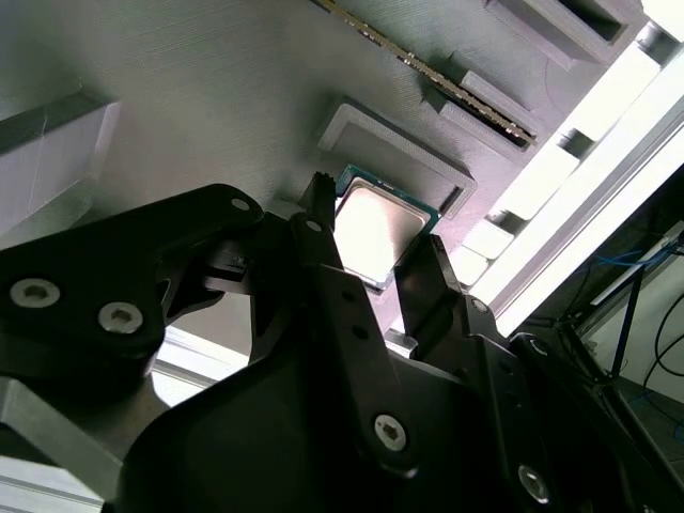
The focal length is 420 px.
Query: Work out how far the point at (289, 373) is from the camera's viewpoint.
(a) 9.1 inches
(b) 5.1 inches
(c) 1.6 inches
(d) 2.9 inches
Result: d
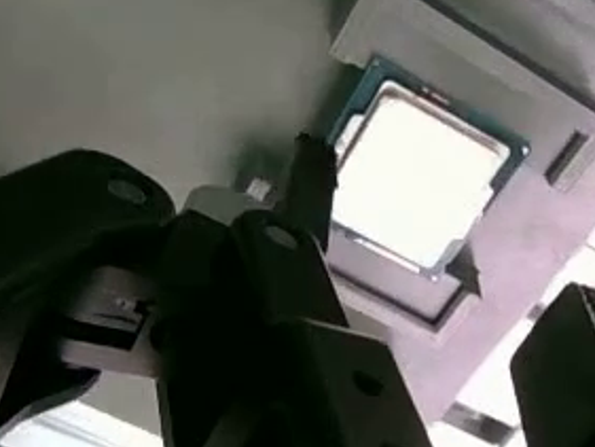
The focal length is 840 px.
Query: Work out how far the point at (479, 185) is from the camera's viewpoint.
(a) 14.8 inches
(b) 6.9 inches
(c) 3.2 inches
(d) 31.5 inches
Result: b
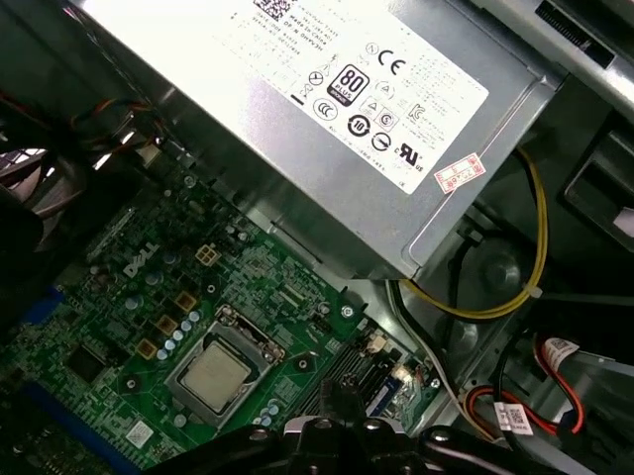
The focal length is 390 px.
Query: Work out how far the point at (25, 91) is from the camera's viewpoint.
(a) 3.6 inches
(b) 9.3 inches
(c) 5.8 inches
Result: c
